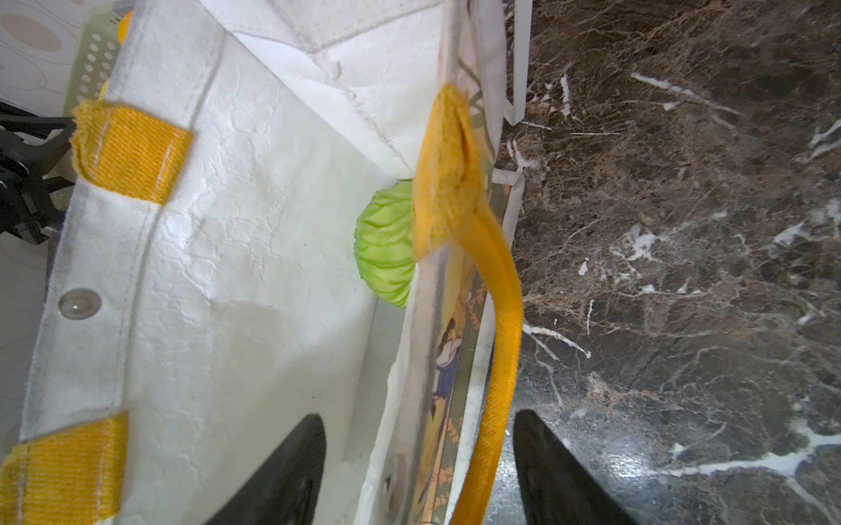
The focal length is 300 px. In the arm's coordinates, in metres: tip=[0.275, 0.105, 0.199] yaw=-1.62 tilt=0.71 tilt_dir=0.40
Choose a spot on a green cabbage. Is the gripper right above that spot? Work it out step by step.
Green cabbage: at (383, 252)
Where the gripper would land: (414, 427)
Gap right in the image ≈ -0.059 m
Gap up in the image ≈ 0.072 m
Image right, in the arm's axes = (cos(yaw), sin(yaw)) = (cos(-1.62), sin(-1.62)) = (-0.049, -0.999)
Image up, in the arm's axes = (-sin(yaw), cos(yaw)) = (0.999, -0.049)
Move = gap right × image right + gap up × image up = -0.059 × (-0.049, -0.999) + 0.072 × (0.999, -0.049) = (0.075, 0.055) m
New position = tip + move = (0.275, 0.105) + (0.075, 0.055) = (0.350, 0.160) m
Length of the move = √(0.075² + 0.055²) = 0.093 m
Lined up (within 0.02 m)? 0.093 ≥ 0.02, so no
